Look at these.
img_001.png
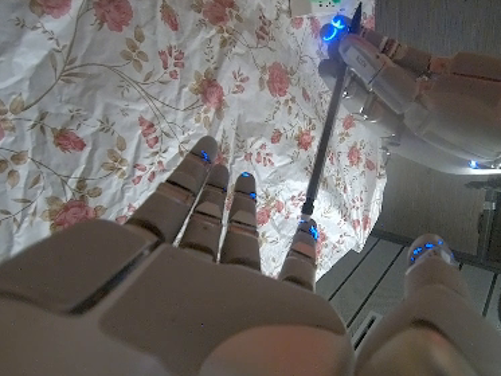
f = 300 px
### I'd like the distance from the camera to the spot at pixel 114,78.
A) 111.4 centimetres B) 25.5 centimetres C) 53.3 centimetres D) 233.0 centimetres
C

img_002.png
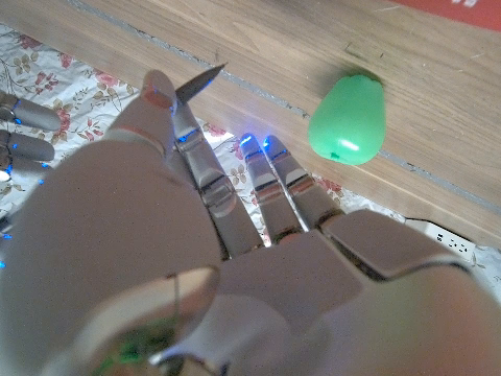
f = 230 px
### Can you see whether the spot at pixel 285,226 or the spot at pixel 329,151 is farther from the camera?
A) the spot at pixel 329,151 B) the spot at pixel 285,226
A

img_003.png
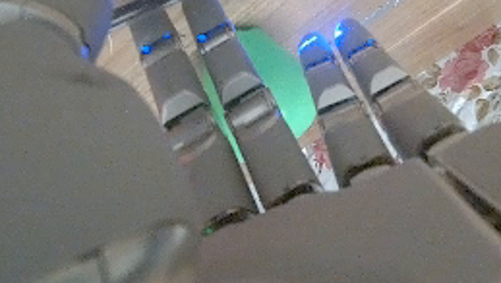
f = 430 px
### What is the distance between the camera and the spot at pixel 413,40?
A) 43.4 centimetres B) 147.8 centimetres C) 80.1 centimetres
A

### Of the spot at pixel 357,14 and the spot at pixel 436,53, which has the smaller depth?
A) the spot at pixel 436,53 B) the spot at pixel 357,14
B

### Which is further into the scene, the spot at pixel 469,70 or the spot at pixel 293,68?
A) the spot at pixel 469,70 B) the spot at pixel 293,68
A

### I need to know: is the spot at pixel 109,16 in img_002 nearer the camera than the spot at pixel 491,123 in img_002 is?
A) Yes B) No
B

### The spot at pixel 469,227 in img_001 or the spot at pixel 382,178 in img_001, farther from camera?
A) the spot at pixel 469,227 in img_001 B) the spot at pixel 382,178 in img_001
A

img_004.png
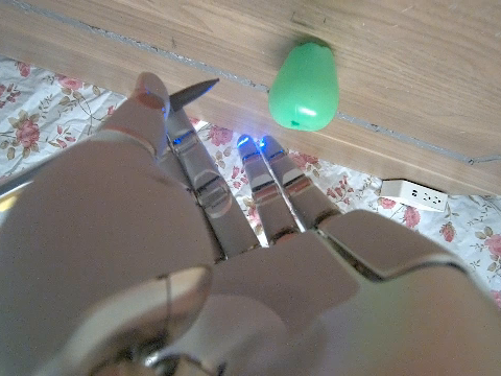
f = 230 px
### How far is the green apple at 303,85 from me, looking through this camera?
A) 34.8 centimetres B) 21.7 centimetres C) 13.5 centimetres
B

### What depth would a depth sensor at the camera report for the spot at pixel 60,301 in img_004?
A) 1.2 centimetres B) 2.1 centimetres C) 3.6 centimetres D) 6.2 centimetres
C

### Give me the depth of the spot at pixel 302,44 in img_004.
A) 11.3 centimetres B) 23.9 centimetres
B

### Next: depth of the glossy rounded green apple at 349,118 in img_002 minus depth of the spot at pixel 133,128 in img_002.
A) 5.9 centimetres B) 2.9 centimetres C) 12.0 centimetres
C

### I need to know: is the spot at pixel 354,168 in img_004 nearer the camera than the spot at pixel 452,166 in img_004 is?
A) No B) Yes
A

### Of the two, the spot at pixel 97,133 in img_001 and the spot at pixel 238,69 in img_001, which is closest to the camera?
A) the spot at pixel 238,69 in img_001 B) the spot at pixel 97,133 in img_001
B

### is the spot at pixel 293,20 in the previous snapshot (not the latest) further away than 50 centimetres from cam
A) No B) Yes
A

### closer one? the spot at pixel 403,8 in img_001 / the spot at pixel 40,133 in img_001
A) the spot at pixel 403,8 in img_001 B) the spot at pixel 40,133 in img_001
B

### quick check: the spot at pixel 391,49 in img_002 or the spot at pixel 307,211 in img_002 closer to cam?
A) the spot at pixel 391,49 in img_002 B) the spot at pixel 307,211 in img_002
B

